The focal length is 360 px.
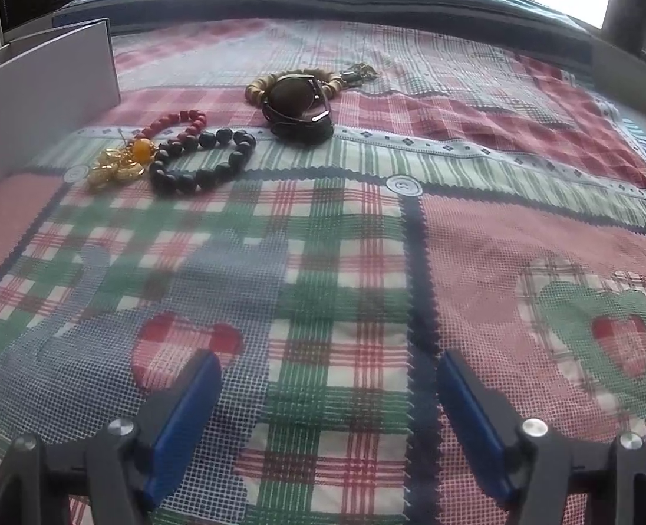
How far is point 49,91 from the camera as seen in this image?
0.781 feet

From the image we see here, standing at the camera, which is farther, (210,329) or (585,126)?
(585,126)

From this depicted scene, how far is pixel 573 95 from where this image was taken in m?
0.43

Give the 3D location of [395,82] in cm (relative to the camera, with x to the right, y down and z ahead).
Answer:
(8.0, -20.1, 36.3)

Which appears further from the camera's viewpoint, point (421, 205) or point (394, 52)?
point (394, 52)

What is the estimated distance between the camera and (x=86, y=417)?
0.368 feet

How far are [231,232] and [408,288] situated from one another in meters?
0.10

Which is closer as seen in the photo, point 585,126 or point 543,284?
point 543,284

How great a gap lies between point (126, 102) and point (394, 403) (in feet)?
1.23

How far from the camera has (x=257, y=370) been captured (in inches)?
5.37

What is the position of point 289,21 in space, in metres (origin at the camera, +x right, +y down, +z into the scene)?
(-0.060, -0.422, 0.532)

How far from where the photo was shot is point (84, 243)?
182 mm

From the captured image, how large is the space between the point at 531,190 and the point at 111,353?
11.07 inches

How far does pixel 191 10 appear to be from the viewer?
0.55m

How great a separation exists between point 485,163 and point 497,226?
0.252 ft

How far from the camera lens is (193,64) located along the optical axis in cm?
40.4

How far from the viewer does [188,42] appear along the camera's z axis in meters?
0.49
